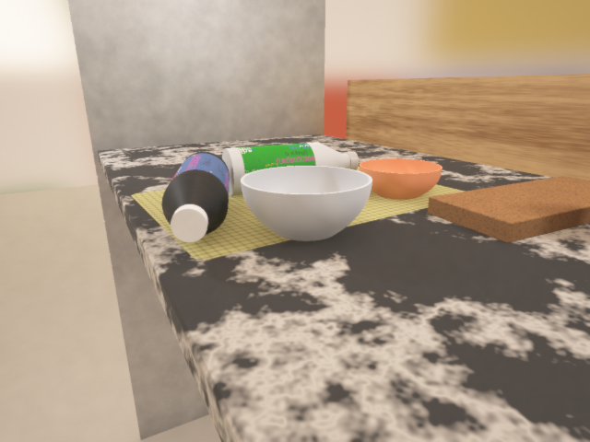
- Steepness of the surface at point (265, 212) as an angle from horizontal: 67 degrees
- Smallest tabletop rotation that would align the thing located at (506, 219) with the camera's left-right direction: 26 degrees
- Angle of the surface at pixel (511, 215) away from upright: 90 degrees
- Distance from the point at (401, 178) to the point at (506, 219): 14.1 centimeters
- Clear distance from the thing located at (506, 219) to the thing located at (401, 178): 3.4 centimeters
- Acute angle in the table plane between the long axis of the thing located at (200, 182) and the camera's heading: 8 degrees
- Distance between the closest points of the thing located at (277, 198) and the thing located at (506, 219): 9.2 centimeters
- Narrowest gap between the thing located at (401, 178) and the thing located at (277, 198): 7.5 centimeters
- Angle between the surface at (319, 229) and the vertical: 40 degrees
